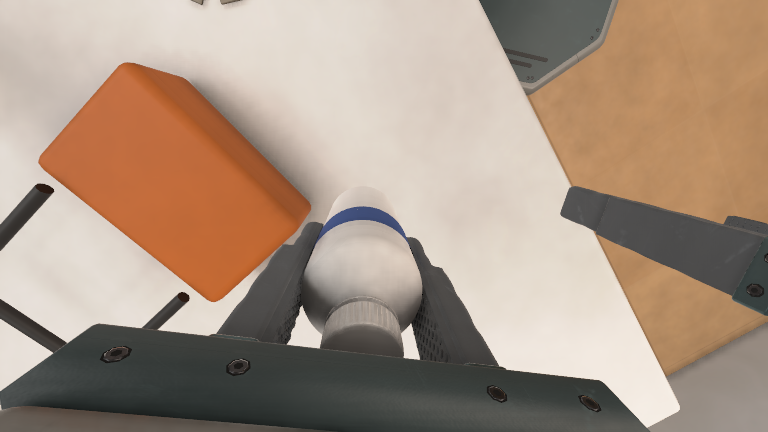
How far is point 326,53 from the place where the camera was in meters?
0.329

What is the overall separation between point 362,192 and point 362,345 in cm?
14.0

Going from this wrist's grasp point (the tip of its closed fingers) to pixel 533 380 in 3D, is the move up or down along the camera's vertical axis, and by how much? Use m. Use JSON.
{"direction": "down", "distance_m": 0.021}

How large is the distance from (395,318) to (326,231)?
64 millimetres

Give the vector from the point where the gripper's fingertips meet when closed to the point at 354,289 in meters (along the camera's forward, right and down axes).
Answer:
(-0.090, 0.004, 0.008)

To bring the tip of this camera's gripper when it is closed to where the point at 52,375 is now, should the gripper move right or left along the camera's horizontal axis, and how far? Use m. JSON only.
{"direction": "left", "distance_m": 0.045}

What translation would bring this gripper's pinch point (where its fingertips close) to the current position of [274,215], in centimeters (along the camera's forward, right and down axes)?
(7.7, -8.9, -2.1)

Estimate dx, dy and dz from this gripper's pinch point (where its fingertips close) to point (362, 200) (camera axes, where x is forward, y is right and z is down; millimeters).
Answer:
(-10, 1, -31)

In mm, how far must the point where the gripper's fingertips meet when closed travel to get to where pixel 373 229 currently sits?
69

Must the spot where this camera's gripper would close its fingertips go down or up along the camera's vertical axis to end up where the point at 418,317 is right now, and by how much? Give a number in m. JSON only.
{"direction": "down", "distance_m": 0.026}

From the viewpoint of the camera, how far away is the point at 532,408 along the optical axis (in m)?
0.068

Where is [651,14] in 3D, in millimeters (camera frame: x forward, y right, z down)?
(1038, 929, -699)

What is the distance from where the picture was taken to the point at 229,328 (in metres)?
0.089

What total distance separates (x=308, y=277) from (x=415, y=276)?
0.152 feet

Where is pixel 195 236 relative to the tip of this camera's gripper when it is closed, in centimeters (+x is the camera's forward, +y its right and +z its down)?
(7.8, -16.4, -0.1)

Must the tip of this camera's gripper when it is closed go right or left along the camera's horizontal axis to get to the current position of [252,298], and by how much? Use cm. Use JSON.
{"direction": "left", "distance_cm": 3.1}

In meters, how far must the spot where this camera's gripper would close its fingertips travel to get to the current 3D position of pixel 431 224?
0.201

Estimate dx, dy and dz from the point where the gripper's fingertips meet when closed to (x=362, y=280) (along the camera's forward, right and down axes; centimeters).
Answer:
(-8.8, 0.7, 0.5)

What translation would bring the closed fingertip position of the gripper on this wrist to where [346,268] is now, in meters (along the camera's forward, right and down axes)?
(-0.086, 0.000, 0.000)

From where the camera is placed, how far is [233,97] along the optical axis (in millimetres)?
336
